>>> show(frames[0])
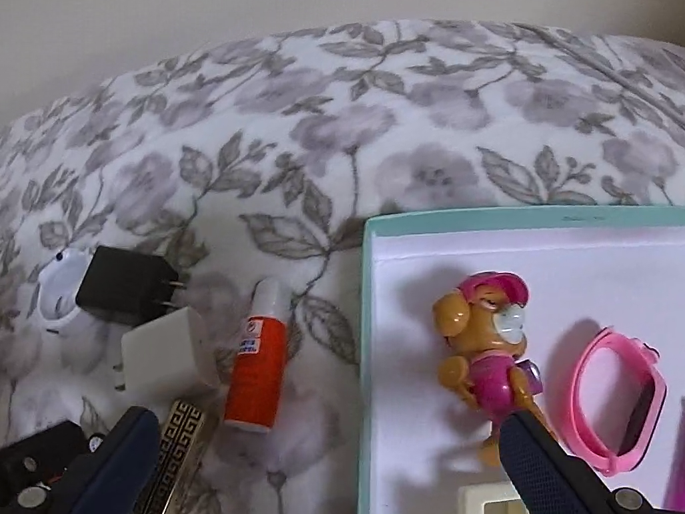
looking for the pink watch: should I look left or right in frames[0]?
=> Right.
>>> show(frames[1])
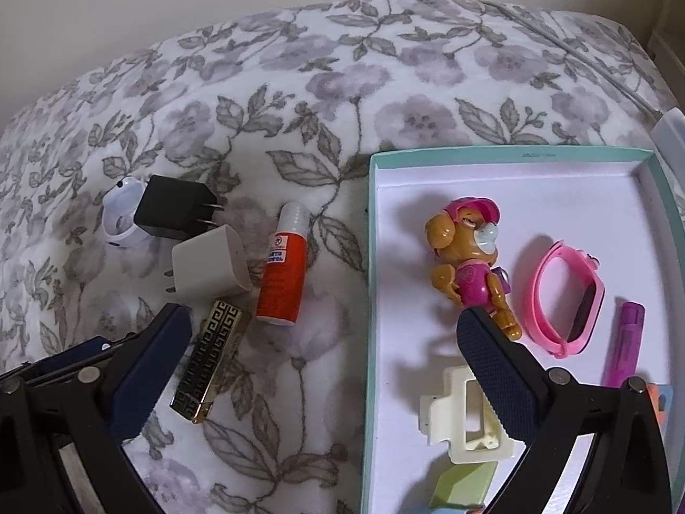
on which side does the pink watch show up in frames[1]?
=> Right.
